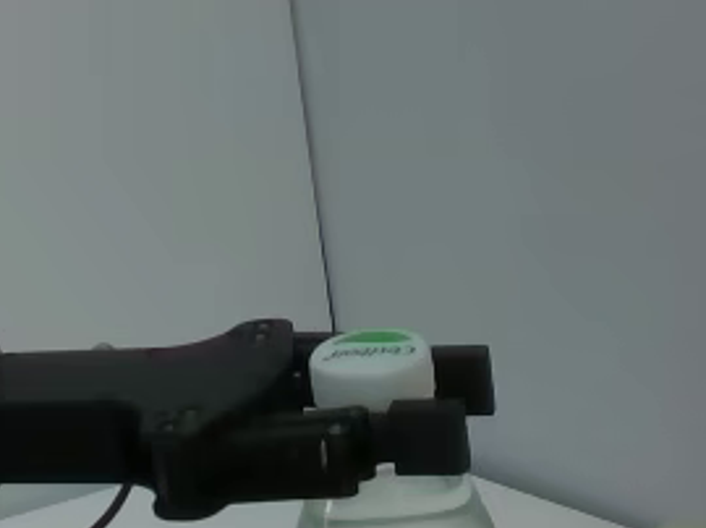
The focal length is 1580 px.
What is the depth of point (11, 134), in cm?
89.8
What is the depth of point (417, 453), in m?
0.43
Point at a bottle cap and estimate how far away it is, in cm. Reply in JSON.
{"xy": [372, 364], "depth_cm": 43.1}
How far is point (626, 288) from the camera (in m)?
0.73
